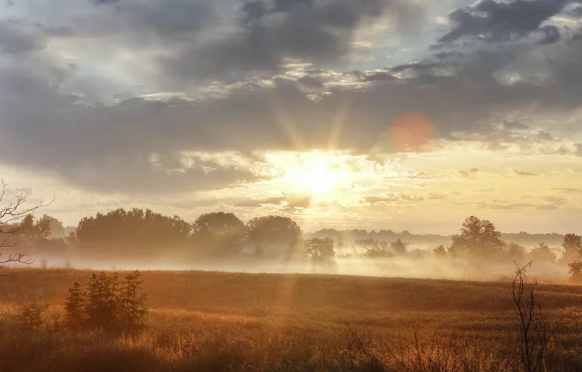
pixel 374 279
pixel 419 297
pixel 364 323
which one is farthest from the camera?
pixel 374 279

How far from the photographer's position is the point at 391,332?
2311cm

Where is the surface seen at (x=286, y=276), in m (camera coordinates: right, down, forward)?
(-0.59, 9.23, 55.16)

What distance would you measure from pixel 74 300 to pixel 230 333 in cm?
626

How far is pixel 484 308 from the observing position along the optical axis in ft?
118

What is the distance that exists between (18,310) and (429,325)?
20.1m

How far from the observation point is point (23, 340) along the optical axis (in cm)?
1612

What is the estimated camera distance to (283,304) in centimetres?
3974

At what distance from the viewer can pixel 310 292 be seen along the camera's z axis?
46445mm

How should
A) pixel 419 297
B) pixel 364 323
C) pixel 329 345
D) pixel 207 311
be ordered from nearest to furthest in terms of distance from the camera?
1. pixel 329 345
2. pixel 364 323
3. pixel 207 311
4. pixel 419 297

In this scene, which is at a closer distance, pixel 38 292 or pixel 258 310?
pixel 258 310

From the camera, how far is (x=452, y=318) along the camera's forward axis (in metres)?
30.9

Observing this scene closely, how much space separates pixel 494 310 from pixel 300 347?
21.7m

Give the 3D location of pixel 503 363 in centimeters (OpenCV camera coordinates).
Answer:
(493, 420, 1328)

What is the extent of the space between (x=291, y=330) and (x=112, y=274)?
7939mm

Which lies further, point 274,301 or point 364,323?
point 274,301

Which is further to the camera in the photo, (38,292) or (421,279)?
(421,279)

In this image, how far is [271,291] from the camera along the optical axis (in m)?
47.2

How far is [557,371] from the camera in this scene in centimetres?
1432

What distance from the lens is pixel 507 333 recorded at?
2362 centimetres

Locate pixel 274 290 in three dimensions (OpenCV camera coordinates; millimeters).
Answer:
(-1534, 9200, 47454)

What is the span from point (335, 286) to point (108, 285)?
99.7ft

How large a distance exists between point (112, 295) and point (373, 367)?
11092mm
